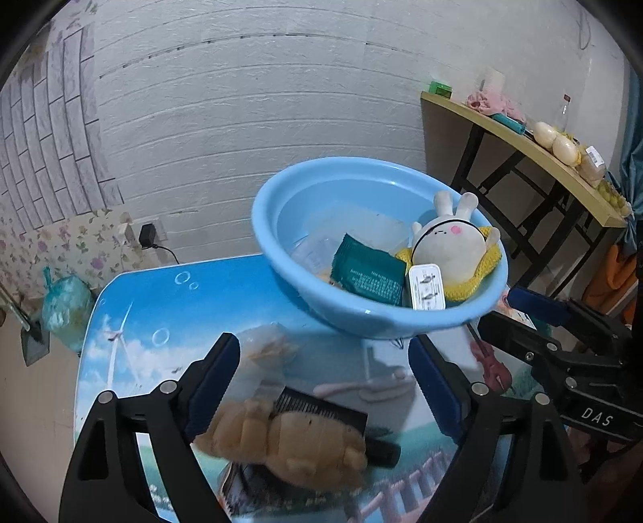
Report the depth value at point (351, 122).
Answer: 58.7 cm
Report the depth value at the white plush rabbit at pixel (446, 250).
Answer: 20.4 cm
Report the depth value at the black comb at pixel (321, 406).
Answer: 16.6 cm
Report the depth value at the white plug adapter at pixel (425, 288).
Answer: 17.8 cm
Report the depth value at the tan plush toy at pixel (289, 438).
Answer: 11.1 cm
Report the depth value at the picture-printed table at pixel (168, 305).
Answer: 23.9 cm
